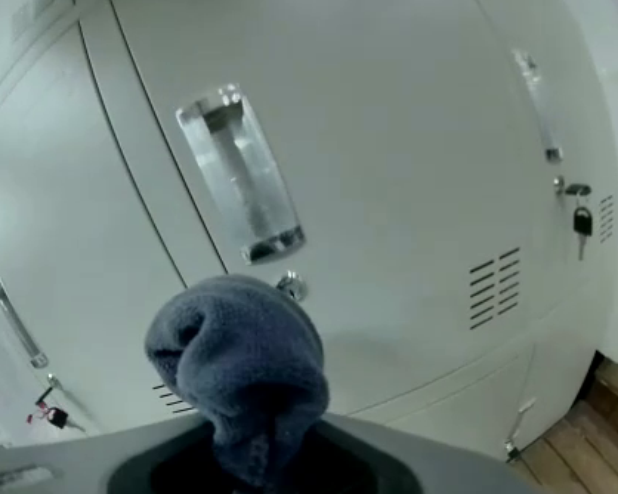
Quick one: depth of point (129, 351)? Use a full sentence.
The distance between the lens and point (129, 351) is 13.5 centimetres.
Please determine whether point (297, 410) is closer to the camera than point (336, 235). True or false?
true
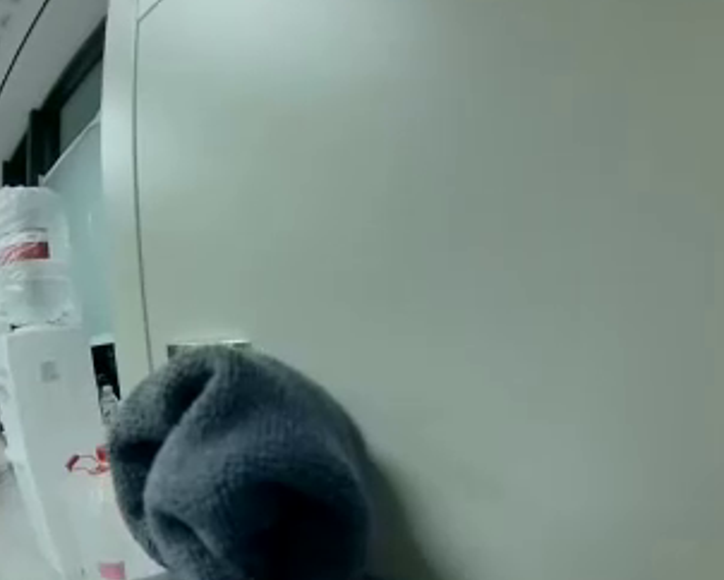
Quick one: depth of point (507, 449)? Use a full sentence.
The distance between the lens and point (507, 449) is 7.2 centimetres.
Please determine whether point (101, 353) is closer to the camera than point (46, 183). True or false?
true
